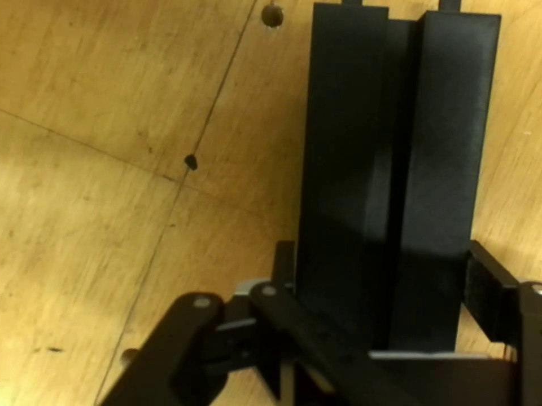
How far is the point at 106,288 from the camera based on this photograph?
0.185m

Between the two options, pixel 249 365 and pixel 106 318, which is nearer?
pixel 249 365

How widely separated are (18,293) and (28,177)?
0.051 metres

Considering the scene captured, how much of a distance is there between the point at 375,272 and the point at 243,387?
0.265ft

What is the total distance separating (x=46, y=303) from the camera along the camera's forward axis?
0.615 feet

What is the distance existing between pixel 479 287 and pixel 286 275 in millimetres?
68

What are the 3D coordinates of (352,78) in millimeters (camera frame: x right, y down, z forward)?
(27, -42, 137)

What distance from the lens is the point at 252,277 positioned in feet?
0.593

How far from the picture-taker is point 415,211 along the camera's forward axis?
143 mm

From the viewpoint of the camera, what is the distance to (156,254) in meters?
0.183

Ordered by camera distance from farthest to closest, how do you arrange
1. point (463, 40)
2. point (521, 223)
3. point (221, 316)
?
1. point (521, 223)
2. point (463, 40)
3. point (221, 316)

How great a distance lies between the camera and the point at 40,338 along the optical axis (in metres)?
0.188

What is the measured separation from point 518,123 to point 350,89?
0.278ft

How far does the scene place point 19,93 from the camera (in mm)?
183

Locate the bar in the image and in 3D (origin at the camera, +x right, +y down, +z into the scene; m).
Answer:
(446, 141), at (0.060, -0.021, 0.138)

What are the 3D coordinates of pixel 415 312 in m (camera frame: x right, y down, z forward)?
(0.054, 0.041, 0.150)

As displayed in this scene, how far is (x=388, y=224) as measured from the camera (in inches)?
6.00

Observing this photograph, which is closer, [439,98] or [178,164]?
[439,98]
